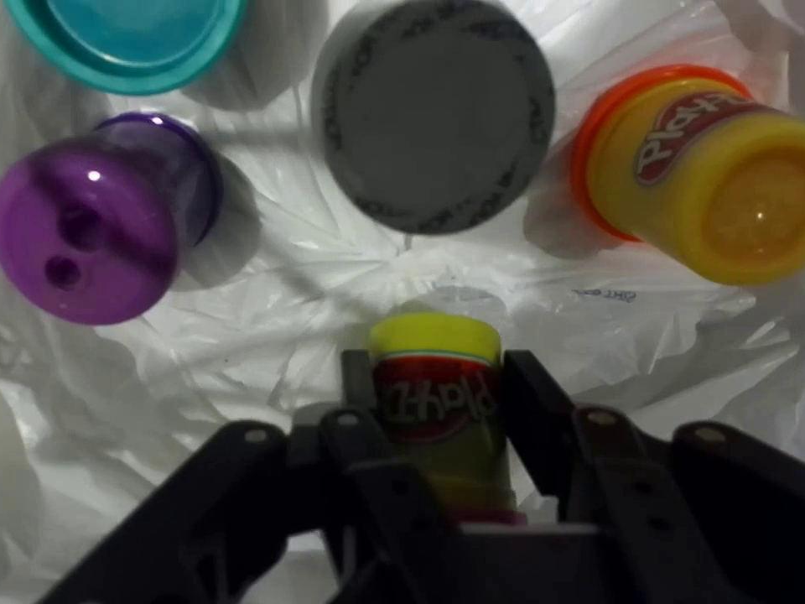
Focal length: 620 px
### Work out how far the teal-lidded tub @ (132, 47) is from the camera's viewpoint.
The depth is 129 millimetres.

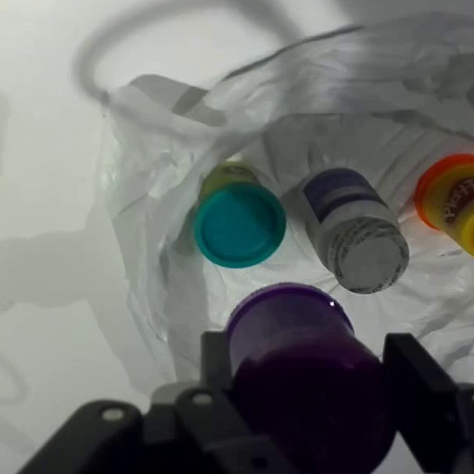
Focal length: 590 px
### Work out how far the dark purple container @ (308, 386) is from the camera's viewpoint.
The depth is 147 millimetres.

